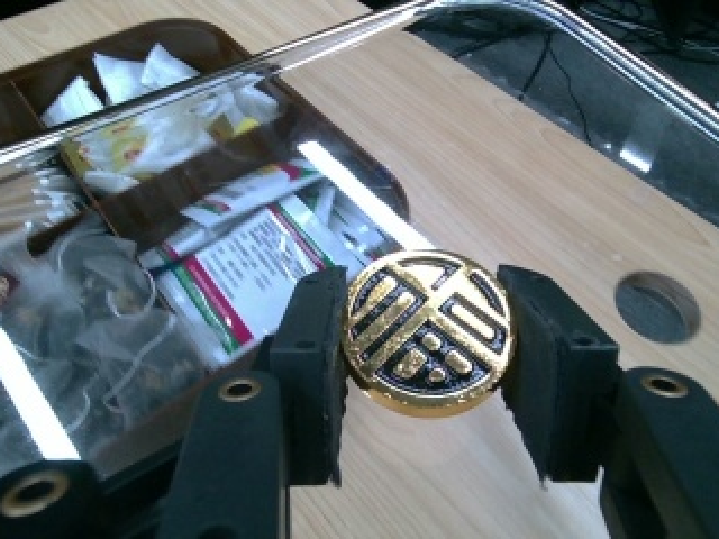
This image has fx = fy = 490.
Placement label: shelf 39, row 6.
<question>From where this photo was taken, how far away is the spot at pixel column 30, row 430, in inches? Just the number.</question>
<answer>7.7</answer>
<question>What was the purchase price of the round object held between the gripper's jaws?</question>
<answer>The photo cannot show that.</answer>
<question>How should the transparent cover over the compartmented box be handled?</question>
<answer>Hold it by its edges and lift it gently to avoid scratching or cracking it.</answer>
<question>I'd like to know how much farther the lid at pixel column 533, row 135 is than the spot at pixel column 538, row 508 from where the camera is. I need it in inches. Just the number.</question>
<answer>5.6</answer>
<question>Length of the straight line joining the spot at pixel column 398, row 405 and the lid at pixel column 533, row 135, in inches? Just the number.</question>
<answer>13.1</answer>
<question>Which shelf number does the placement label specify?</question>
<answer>The placement label specifies shelf 39.</answer>
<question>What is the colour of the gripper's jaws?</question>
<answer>Black.</answer>
